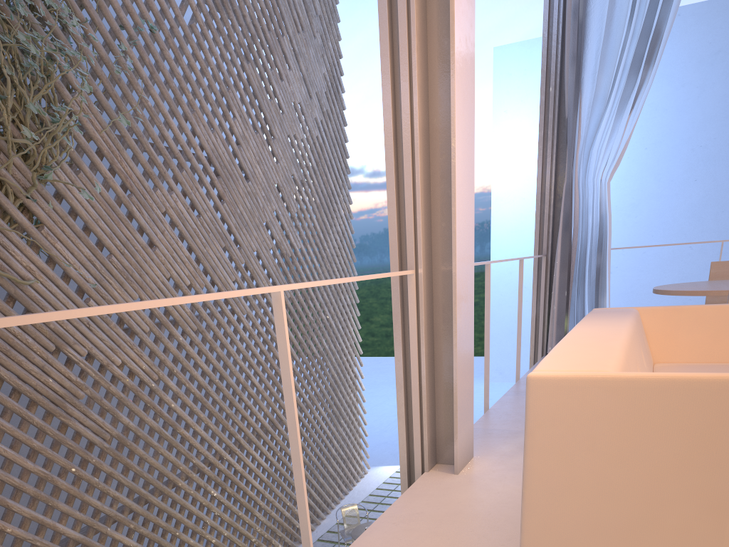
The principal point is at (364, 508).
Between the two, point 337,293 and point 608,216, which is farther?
point 337,293

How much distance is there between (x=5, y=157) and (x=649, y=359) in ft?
6.97

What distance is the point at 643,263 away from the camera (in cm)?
798

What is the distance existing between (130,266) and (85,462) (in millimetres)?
868

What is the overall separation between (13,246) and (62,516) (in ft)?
3.25

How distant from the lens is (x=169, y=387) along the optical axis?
112 inches

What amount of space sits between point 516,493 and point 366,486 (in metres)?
4.13

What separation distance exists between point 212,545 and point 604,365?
3979mm

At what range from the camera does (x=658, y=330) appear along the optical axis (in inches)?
61.7

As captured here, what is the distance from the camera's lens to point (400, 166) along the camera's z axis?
1.28 meters

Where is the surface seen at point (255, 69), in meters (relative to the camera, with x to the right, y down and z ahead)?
(-0.63, -2.53, 3.37)

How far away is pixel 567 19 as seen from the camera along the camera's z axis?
2.33 m

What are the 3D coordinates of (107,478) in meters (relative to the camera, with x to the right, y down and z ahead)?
(-1.13, -0.14, 2.57)

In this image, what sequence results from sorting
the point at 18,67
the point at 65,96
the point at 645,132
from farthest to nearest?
the point at 645,132 → the point at 65,96 → the point at 18,67

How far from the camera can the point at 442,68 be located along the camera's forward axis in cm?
122

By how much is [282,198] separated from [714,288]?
288 cm

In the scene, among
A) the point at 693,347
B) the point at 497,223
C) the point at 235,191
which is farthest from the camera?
the point at 497,223

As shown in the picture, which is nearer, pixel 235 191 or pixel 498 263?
pixel 235 191

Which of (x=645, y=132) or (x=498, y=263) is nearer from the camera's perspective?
(x=645, y=132)

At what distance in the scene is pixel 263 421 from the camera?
12.2ft

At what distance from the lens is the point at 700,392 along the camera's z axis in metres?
0.74

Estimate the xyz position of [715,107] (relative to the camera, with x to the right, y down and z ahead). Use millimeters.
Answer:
(4245, -4846, 7077)

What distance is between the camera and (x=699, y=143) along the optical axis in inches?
286
